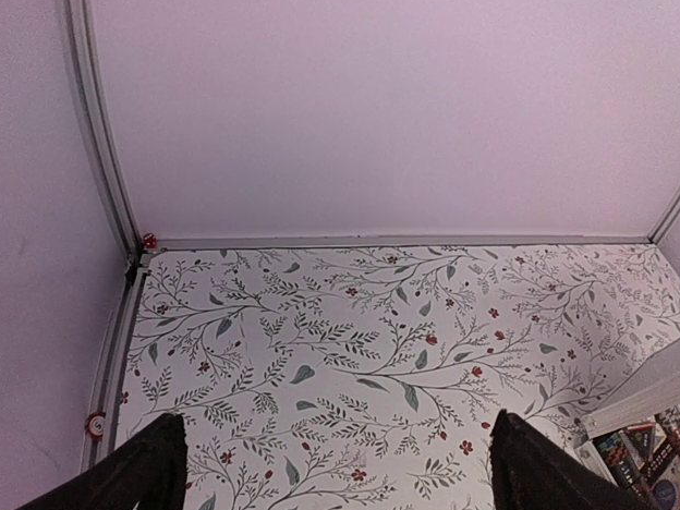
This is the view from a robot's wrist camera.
Give me the range from the camera to pixel column 405, row 366. (Unit: cm) Number only.
Answer:
43.9
Is the separation between pixel column 457, row 254 and the camera under 40 centimeters? Return a boolean.
Answer:
False
So how far away from us is pixel column 165, row 219 in this picture (cm)? Number only.
Answer:
53.5
